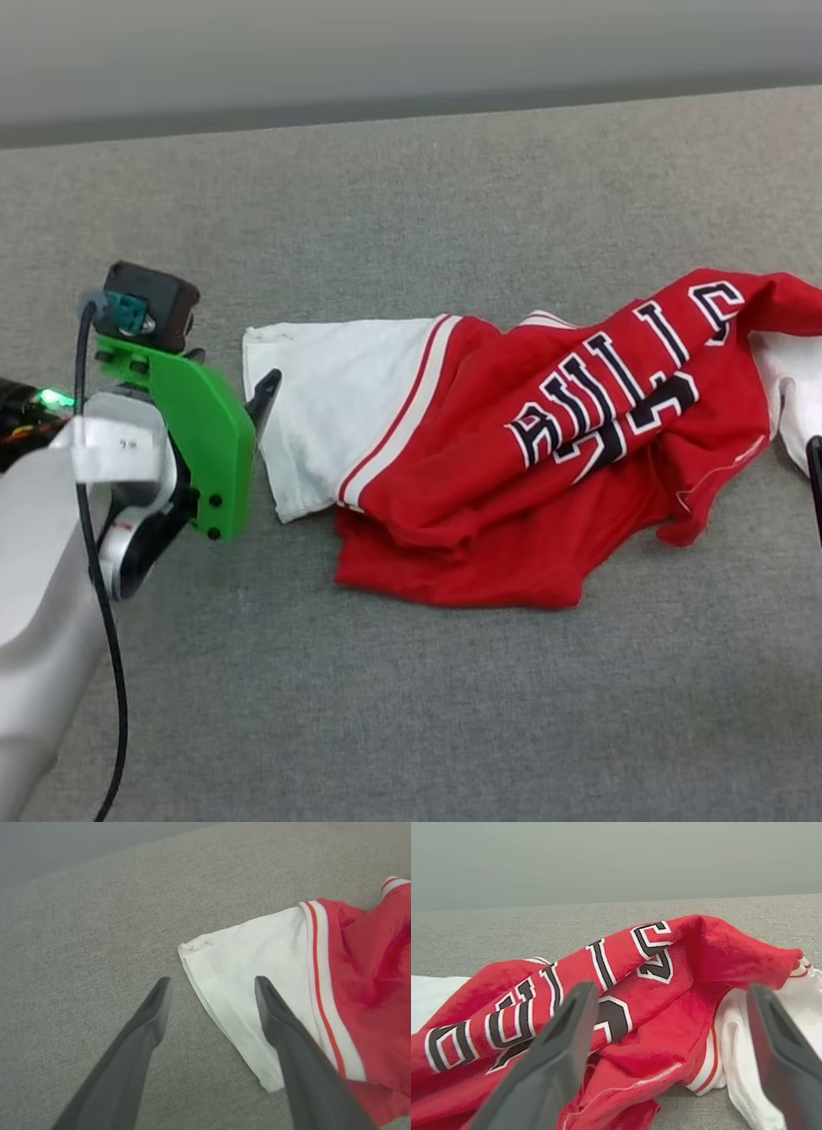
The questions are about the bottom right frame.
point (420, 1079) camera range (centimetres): 22.0
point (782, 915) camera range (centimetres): 37.1
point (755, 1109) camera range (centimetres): 19.8
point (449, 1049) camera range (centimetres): 21.4
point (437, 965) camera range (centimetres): 38.6
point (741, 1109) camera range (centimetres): 20.4
